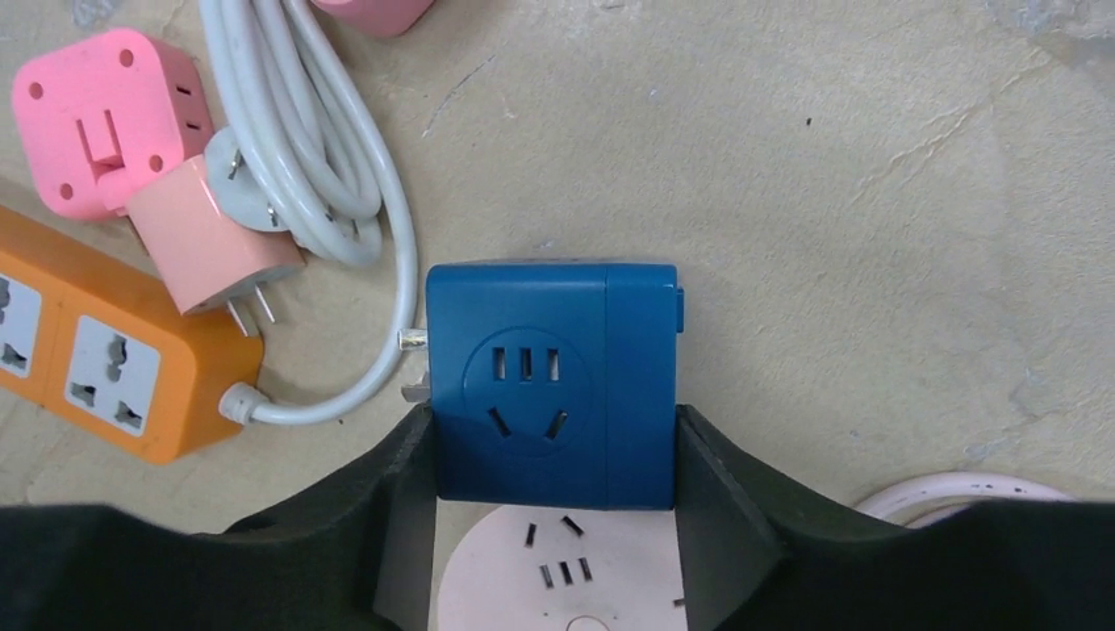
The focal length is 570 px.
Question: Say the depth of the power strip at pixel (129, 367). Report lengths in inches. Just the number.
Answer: 7.5

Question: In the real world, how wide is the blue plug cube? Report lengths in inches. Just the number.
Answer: 2.2

